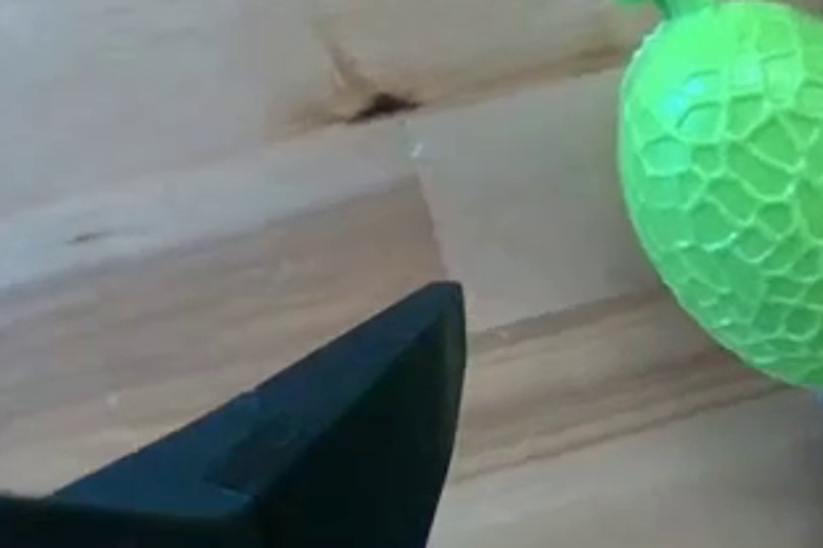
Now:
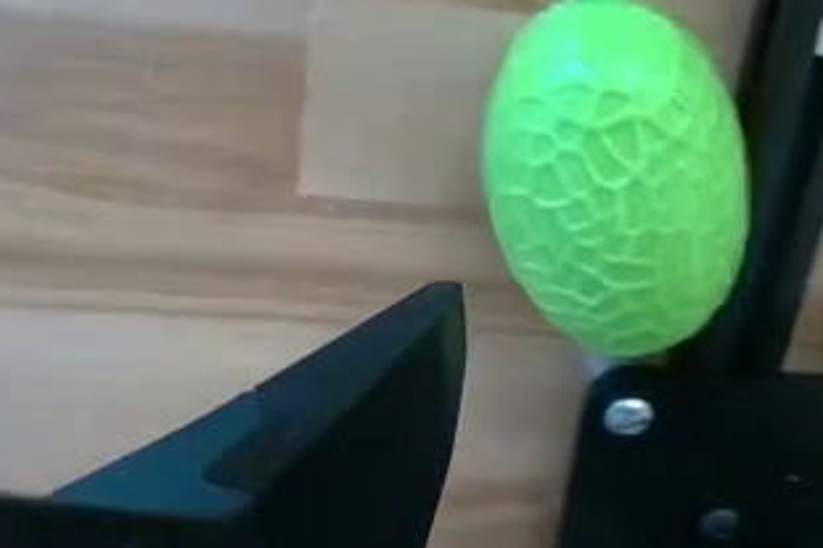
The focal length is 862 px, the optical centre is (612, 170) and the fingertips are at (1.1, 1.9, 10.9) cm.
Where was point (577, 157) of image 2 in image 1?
[730, 181]
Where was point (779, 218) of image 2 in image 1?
out of view
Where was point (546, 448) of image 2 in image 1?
[818, 519]
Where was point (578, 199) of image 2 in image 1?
[748, 228]
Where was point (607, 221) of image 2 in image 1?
[789, 239]
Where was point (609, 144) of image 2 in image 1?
[759, 152]
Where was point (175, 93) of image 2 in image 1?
[314, 277]
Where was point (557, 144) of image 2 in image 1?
[703, 176]
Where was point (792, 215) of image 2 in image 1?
out of view
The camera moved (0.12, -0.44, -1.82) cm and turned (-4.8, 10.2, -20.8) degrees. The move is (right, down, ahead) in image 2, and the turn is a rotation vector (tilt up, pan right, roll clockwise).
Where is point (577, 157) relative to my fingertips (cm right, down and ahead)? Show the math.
In image 1: (730, 181)
Lens distortion: small
Without the rotation = (730, 181) rotated by (4.8, -10.2, 20.8) degrees = (581, 124)
Shift in y = 124 - 157 = -33 px
Pixels from centre = 124 - 170 = -46 px
Depth = (focal length * move down - pixels from centre * move ahead) / shift = (862 * (-0.44) - (-46) * (-1.82)) / (-33) = (-379.28 - 83.72) / (-33) = -463 / (-33) = 14.0 cm
Right of the camera = (x - centre x) * depth / focal length = (577 - 612) * 14.0 / 862 = -0.6 cm
Down from the camera = (y - centre y) * depth / focal length = (157 - 170) * 14.0 / 862 = -0.2 cm
From the fingertips = (right, down, depth) - fingertips = (-0.6, -0.2, 14.0) - (1.1, 1.9, 10.9) = (-1.7, -2.1, 3.1) cm
Would closing now pinch that exact spot? no
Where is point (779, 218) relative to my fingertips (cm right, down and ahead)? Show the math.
In image 1: out of view, so can't triangulate
Depth by eye ≈ 18.0 cm
Right of the camera = (x - centre x) * depth / focal length = (779 - 612) * 18.0 / 862 = 3.5 cm
Down from the camera = (y - centre y) * depth / focal length = (218 - 170) * 18.0 / 862 = 1.0 cm
From the fingertips = (right, down, depth) - fingertips = (3.5, 1.0, 18.0) - (1.1, 1.9, 10.9) = (2.4, -0.9, 7.1) cm
Would closing now pinch that exact spot? no
